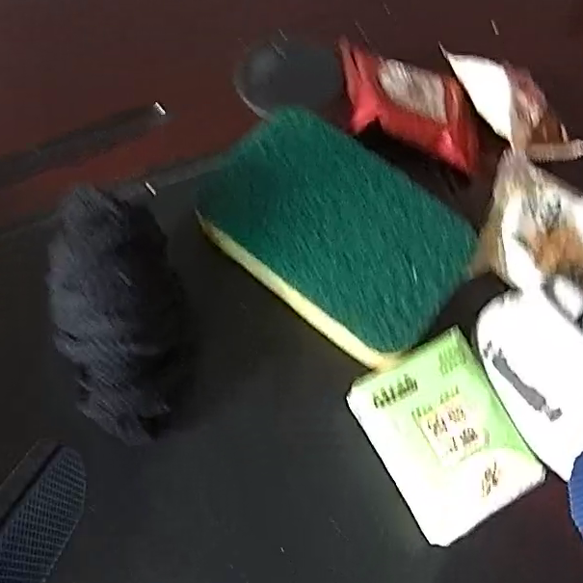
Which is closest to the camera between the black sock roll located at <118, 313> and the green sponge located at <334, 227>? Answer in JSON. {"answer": "black sock roll"}
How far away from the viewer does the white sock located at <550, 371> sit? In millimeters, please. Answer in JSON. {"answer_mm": 203}
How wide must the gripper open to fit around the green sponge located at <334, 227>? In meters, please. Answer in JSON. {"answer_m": 0.076}
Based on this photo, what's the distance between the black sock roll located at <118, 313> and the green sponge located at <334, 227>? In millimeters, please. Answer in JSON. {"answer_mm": 95}
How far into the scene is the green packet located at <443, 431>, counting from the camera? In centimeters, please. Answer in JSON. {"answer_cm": 22.1}
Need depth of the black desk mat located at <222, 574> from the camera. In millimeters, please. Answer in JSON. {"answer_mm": 224}
